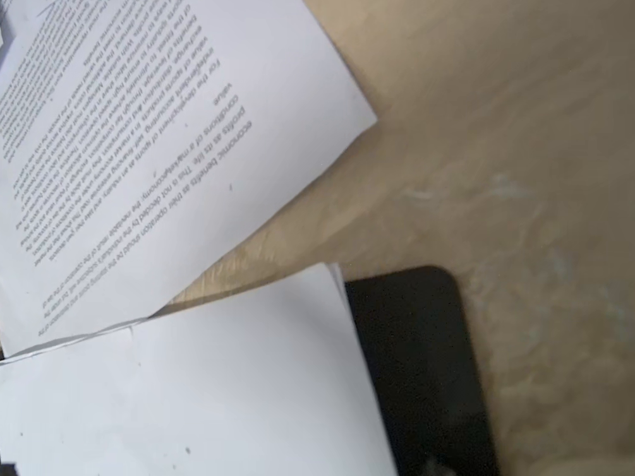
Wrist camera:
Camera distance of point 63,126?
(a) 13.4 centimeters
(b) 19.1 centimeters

b

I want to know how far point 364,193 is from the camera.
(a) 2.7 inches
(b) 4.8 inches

b

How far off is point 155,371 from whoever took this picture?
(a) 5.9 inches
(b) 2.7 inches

a

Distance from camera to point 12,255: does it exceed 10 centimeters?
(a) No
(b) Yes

b

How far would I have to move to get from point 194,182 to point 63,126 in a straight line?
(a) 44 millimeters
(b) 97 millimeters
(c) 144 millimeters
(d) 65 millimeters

b

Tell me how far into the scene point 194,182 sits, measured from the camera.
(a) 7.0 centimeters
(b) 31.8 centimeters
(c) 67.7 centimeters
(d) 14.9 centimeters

d

